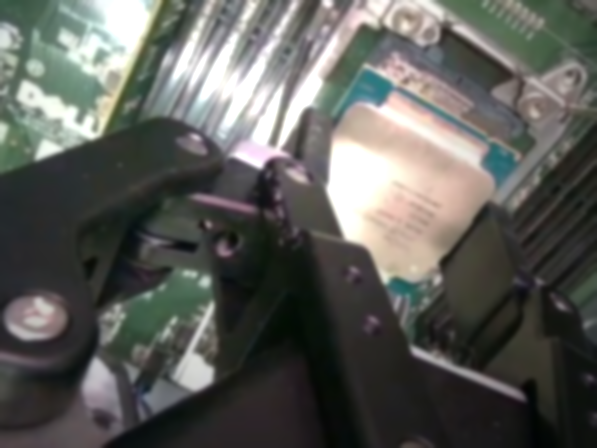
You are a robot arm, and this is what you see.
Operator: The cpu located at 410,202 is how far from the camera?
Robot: 14.4cm
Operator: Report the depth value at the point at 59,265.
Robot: 7.0cm
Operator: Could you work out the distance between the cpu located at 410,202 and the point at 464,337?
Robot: 3.6cm
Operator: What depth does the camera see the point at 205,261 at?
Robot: 10.7cm
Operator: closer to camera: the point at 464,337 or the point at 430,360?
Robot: the point at 430,360
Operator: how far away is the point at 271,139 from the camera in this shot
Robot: 18.8cm
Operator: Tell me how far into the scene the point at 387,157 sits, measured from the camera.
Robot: 13.9cm
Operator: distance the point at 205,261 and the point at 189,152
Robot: 2.0cm
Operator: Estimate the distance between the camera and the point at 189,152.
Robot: 10.4cm
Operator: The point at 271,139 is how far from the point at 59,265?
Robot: 12.3cm
